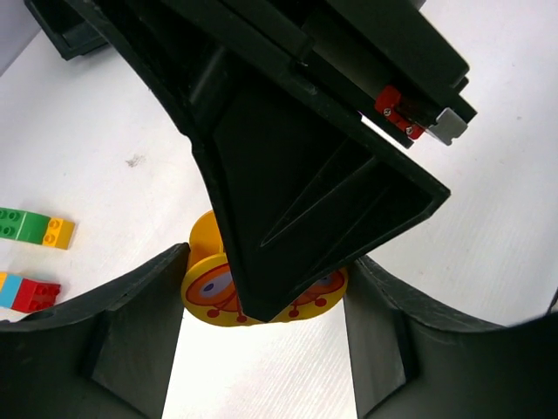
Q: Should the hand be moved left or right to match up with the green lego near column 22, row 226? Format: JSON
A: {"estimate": "left"}
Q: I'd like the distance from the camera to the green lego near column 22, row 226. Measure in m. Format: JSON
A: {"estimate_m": 0.350}
